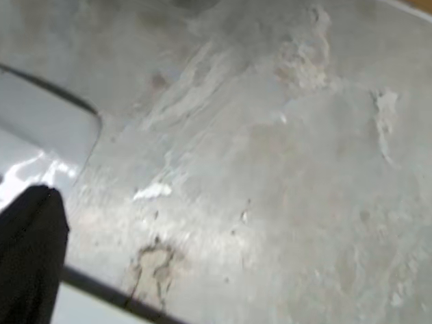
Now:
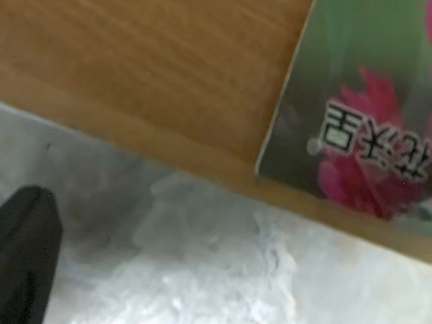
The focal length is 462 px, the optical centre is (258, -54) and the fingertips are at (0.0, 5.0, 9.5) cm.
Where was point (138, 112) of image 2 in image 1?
out of view
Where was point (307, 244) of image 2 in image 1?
[338, 6]
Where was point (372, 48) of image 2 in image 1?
out of view
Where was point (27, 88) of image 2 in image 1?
out of view
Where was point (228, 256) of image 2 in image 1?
[281, 10]
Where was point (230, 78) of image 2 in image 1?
out of view
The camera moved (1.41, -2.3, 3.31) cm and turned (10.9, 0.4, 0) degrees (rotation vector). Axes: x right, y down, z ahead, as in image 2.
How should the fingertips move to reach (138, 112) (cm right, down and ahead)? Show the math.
Same point in image 1: out of view, so can't triangulate
Depth ≈ 10.7 cm
Right of the camera ≈ -2.8 cm
Down from the camera ≈ 3.6 cm
From the fingertips = (right, down, depth) − fingertips = (-2.8, 3.6, 10.7) − (0.0, 5.0, 9.5) = (-2.8, -1.4, 1.2) cm
Between the fingers? no
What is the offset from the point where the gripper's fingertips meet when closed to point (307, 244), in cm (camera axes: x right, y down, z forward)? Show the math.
Same point in image 1: (338, 6)
Lens distortion: small, but non-square pixels can throw off triangulation
Depth ≈ 11.7 cm
Right of the camera ≈ 1.2 cm
Down from the camera ≈ 7.1 cm
From the fingertips = (right, down, depth) − fingertips = (1.2, 7.1, 11.7) − (0.0, 5.0, 9.5) = (1.2, 2.1, 2.2) cm
Between the fingers? no
